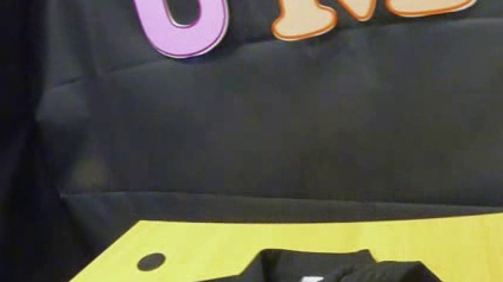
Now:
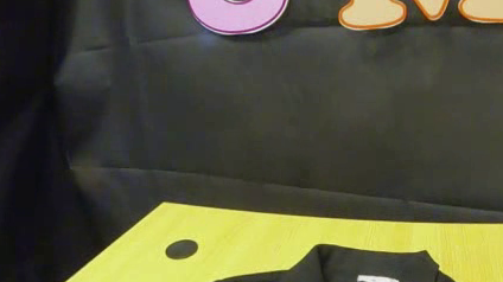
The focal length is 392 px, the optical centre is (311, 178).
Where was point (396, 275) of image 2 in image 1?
[337, 275]
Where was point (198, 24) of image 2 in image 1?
[154, 50]
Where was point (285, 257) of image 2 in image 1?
[237, 263]
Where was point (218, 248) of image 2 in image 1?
[184, 258]
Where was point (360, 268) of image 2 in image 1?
[303, 270]
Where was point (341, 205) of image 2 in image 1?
[306, 211]
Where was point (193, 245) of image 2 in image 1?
[162, 257]
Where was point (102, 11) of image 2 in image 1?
[70, 45]
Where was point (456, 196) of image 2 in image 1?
[415, 192]
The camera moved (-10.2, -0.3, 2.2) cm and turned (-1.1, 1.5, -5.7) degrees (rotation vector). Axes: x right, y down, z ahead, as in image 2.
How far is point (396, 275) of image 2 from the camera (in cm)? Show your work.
Same point in image 1: (337, 275)
Lens distortion: too large to triangulate
Estimated depth ≈ 47.0 cm
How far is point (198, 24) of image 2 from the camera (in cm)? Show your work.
Same point in image 1: (154, 50)
Lens distortion: too large to triangulate
Estimated depth ≈ 77.9 cm
